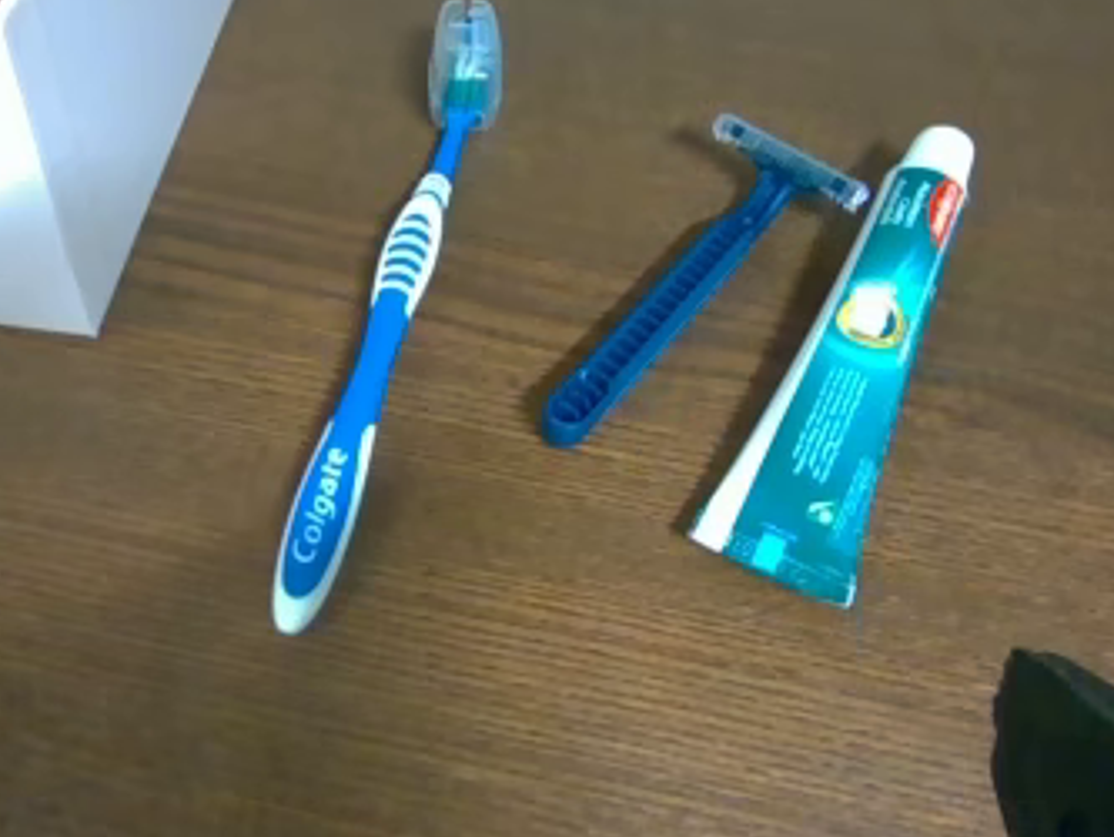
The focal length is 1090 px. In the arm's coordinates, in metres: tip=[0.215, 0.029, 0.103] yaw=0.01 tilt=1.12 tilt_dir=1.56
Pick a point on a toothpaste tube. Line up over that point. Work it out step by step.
Toothpaste tube: at (848, 379)
Going straight down, the gripper lands: below the picture
Error right in the picture ≈ 0.101 m
Error up in the picture ≈ 0.116 m
Picture right, in the arm's axes = (cos(yaw), sin(yaw)) = (cos(0.01), sin(0.01)) = (1.000, 0.010)
Picture up, in the arm's axes = (-sin(yaw), cos(yaw)) = (-0.010, 1.000)
Move = error right · picture right + error up · picture up = 0.101 · (1.000, 0.010) + 0.116 · (-0.010, 1.000) = (0.100, 0.117) m
Goal = tip + move = (0.215, 0.029) + (0.100, 0.117) = (0.315, 0.146) m
Length of the move = √(0.100² + 0.117²) = 0.154 m
Lined up to begin with (within 0.02 m)? 0.154 ≥ 0.02, so no
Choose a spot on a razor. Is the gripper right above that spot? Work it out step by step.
Razor: at (677, 296)
Going straight down, the gripper lands: below the picture
Error right in the picture ≈ 0.067 m
Error up in the picture ≈ 0.146 m
Picture right, in the arm's axes = (cos(yaw), sin(yaw)) = (cos(0.01), sin(0.01)) = (1.000, 0.010)
Picture up, in the arm's axes = (-sin(yaw), cos(yaw)) = (-0.010, 1.000)
Move = error right · picture right + error up · picture up = 0.067 · (1.000, 0.010) + 0.146 · (-0.010, 1.000) = (0.066, 0.147) m
Goal = tip + move = (0.215, 0.029) + (0.066, 0.147) = (0.281, 0.176) m
Length of the move = √(0.066² + 0.147²) = 0.161 m
Lined up (within 0.02 m)? 0.161 ≥ 0.02, so no
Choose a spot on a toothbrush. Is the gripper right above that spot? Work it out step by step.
Toothbrush: at (396, 329)
Going straight down, the gripper lands: below the picture
Error right in the picture ≈ -0.003 m
Error up in the picture ≈ 0.130 m
Picture right, in the arm's axes = (cos(yaw), sin(yaw)) = (cos(0.01), sin(0.01)) = (1.000, 0.010)
Picture up, in the arm's axes = (-sin(yaw), cos(yaw)) = (-0.010, 1.000)
Move = error right · picture right + error up · picture up = -0.003 · (1.000, 0.010) + 0.130 · (-0.010, 1.000) = (-0.004, 0.130) m
Goal = tip + move = (0.215, 0.029) + (-0.004, 0.130) = (0.211, 0.159) m
Length of the move = √((-0.004)² + 0.130²) = 0.130 m
Lined up (within 0.02 m)? 0.130 ≥ 0.02, so no
